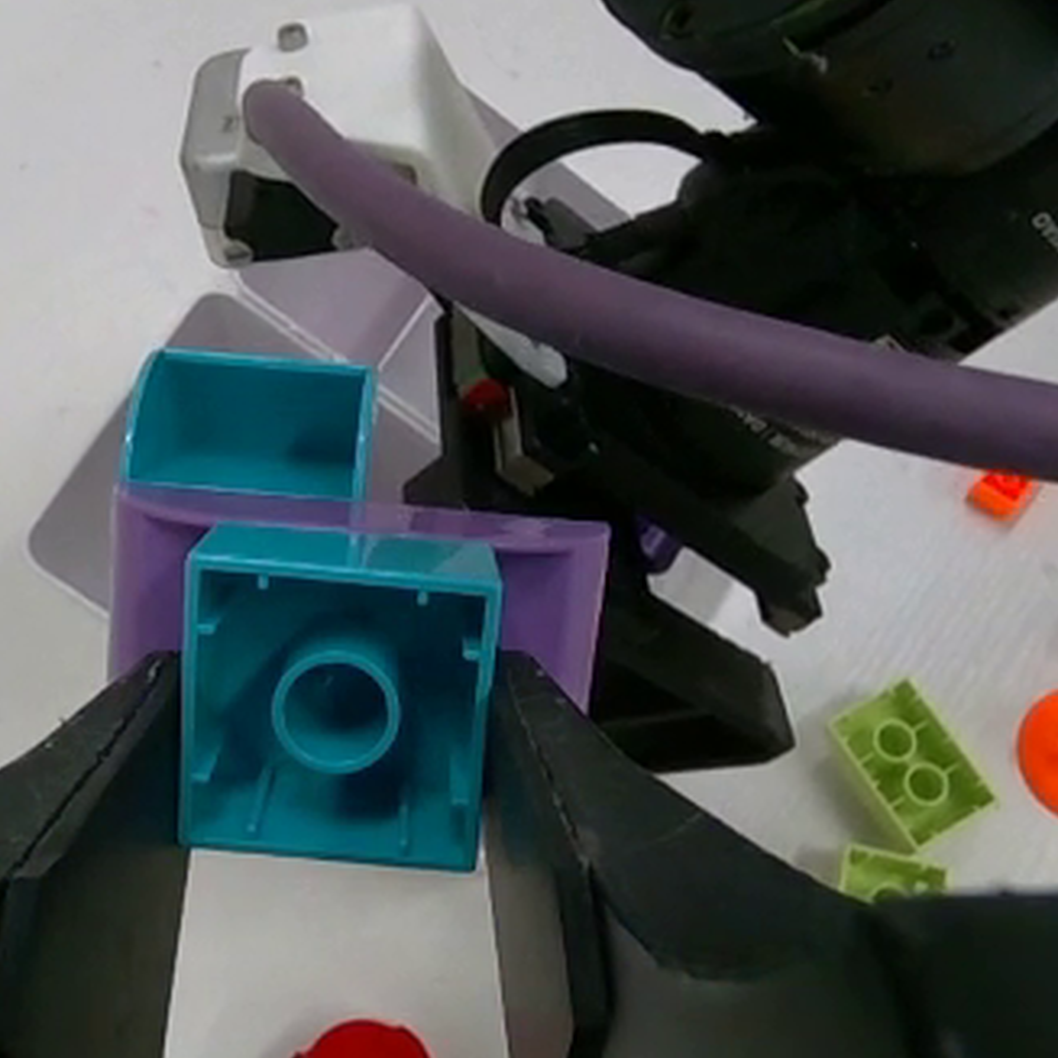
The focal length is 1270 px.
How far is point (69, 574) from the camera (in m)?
0.347
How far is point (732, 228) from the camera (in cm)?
22.3
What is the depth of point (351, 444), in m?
0.180
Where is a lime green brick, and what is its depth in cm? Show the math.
Pixel: (901, 749)
Endpoints: (869, 701), (948, 827)
Size in the image = √((948 − 869)² + (827 − 701)²) = 149 px
Physical size ≈ 4.5 cm
Depth = focal length × physical size ÷ size in the image = 1270 × 4.5 ÷ 149 = 38.4 cm
